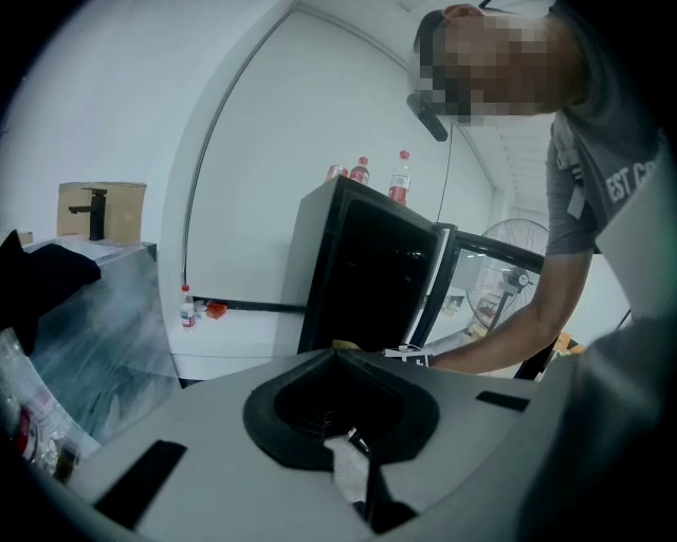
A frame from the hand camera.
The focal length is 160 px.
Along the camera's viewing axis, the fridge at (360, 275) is 43.9 centimeters out.
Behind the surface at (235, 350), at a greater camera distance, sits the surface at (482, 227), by 122.5 centimeters.
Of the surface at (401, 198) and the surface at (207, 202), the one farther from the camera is the surface at (207, 202).
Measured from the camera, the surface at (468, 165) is 132.4 centimeters away.
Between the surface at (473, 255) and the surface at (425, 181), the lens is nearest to the surface at (473, 255).
